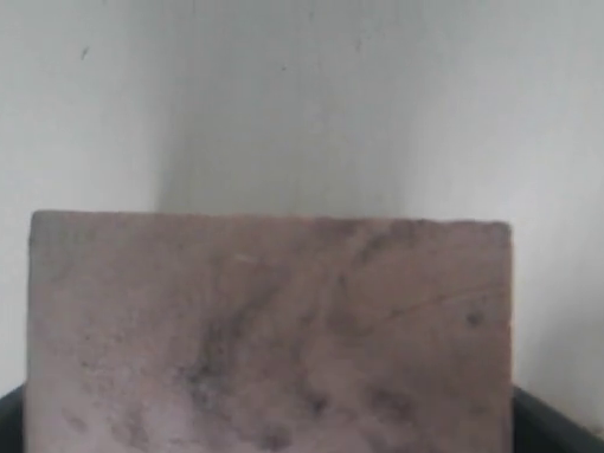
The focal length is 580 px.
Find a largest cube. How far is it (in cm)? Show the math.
Position in the image: (271, 377)
Endpoints: (25, 389), (512, 389)
Size in the image = 512 - 25 = 487 px
True size ≈ 7.7 cm
Depth = focal length × true size / size in the image = 580 × 7.7 / 487 = 9.2 cm
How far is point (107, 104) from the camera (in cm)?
17.6
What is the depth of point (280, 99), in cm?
17.9
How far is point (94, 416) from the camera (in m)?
0.090
